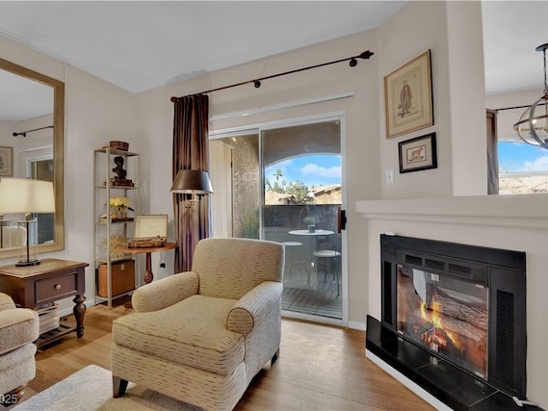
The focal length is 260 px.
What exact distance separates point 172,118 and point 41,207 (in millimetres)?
1715

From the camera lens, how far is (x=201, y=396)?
4.25 feet

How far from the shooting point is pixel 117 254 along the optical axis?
9.91 ft

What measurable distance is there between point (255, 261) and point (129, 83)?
2860mm

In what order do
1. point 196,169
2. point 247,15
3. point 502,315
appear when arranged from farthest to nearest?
point 196,169
point 247,15
point 502,315

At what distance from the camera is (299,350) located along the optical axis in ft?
6.76

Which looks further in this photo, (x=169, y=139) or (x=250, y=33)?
(x=169, y=139)

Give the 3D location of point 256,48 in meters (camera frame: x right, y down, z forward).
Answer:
(-0.17, -1.56, 2.59)

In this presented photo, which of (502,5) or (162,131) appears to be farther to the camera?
(162,131)

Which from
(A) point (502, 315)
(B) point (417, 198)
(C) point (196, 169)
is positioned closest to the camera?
(A) point (502, 315)

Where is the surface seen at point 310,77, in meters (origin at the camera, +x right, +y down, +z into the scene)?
(0.36, -1.25, 2.54)

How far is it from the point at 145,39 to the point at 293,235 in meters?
2.36

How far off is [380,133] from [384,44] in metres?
0.74

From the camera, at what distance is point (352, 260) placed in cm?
244

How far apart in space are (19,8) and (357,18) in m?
2.68

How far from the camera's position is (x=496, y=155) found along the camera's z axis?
92.5 inches

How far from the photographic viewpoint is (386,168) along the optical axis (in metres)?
2.23

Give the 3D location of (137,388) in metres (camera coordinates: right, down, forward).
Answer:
(-0.85, 1.14, 1.62)

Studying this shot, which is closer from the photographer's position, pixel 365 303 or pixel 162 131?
pixel 365 303

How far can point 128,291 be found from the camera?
3146mm

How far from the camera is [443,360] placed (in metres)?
1.63

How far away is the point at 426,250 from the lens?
169 centimetres

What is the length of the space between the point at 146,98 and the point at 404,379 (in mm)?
3967
